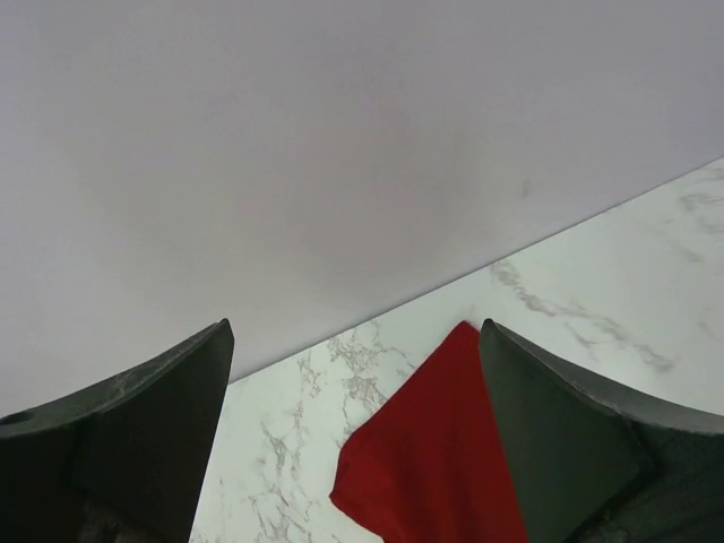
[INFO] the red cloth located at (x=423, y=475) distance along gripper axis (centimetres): 2.0
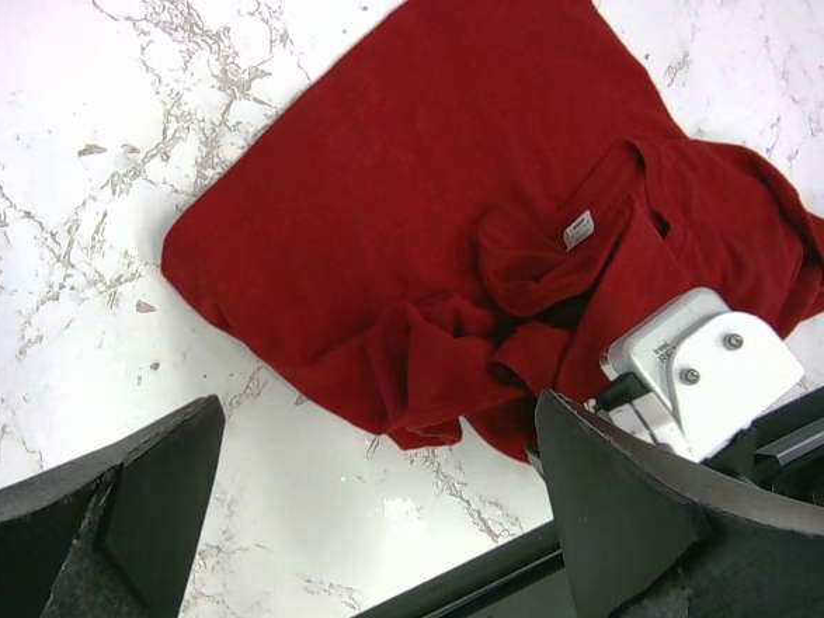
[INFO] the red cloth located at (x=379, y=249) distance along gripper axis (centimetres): 18.5
